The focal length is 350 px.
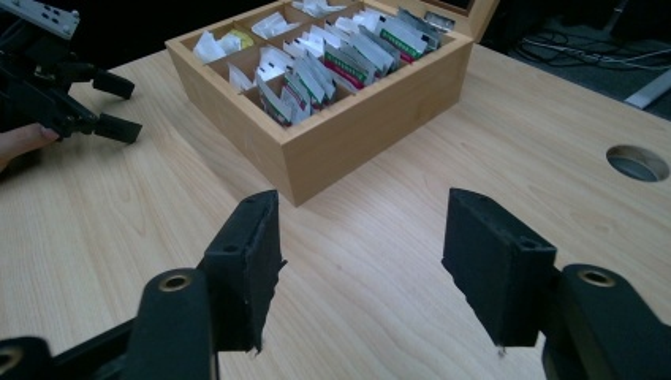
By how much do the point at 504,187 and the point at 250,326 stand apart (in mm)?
292

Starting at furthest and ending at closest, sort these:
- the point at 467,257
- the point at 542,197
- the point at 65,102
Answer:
the point at 65,102 > the point at 542,197 > the point at 467,257

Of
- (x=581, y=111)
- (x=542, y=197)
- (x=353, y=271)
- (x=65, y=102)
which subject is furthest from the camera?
(x=581, y=111)

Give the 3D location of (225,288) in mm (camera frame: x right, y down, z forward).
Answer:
(-22, 20, 70)

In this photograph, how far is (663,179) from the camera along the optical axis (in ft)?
1.034

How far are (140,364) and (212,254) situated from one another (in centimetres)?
2.4

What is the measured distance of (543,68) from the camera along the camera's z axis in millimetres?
1610

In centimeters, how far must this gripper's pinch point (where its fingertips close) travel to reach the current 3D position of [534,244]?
5.3

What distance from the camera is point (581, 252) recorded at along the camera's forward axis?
26.3 centimetres

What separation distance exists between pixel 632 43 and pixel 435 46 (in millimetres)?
2008

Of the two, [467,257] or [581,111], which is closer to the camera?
[467,257]

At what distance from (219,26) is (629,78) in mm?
1882

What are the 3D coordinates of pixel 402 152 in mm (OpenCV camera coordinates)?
(68, -37, 344)

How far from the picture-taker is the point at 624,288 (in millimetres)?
62

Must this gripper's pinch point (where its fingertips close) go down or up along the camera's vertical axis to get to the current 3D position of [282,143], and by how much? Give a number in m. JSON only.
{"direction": "up", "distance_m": 0.040}

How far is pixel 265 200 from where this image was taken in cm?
9.5

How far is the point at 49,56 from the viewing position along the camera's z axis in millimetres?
313

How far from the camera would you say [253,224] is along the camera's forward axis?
0.081m

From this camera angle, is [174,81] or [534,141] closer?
[534,141]

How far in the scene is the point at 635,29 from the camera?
66.05 inches

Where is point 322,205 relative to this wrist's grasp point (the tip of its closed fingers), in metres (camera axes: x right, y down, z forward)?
(-0.020, 0.007, 0.194)

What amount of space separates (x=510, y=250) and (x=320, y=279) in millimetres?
203

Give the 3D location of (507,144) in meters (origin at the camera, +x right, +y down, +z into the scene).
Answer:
(0.173, -0.045, 0.344)

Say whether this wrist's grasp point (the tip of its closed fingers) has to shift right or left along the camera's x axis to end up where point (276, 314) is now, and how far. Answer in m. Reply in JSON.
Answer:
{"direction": "left", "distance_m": 0.051}

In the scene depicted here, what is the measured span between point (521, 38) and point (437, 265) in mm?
1899

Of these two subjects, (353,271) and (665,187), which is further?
(665,187)

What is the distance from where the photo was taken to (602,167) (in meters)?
0.319
